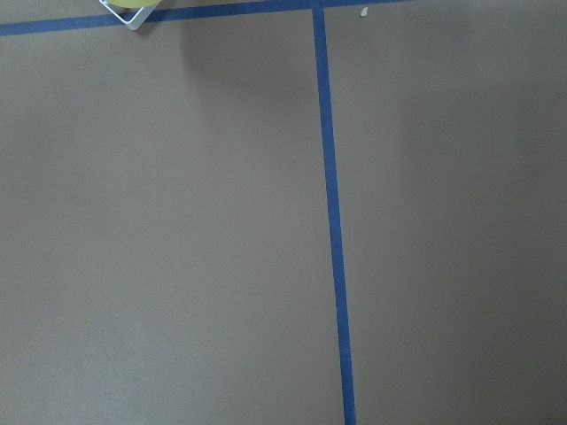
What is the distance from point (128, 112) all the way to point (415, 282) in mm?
288

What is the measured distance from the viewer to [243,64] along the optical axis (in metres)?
0.352

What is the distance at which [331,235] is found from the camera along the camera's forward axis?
359 mm

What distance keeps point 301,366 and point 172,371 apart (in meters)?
0.114

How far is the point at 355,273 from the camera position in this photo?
36.1cm

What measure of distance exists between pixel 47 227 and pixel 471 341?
385 millimetres

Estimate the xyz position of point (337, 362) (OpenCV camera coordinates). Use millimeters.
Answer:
(48, 130, 364)

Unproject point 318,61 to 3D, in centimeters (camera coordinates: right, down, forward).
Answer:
(3.0, -13.1, 35.2)

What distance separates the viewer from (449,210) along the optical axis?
1.176 ft

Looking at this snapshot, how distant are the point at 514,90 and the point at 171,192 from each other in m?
0.308

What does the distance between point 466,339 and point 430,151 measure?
16.9cm

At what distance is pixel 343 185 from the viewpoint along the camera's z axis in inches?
14.06

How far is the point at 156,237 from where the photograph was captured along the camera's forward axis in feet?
1.175

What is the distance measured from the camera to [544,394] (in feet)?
1.201

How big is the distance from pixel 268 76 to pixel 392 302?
224 mm

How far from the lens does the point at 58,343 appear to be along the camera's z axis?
0.362m

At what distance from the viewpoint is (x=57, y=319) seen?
361mm

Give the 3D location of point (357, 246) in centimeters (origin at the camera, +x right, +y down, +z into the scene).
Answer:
(6.4, 2.8, 36.0)
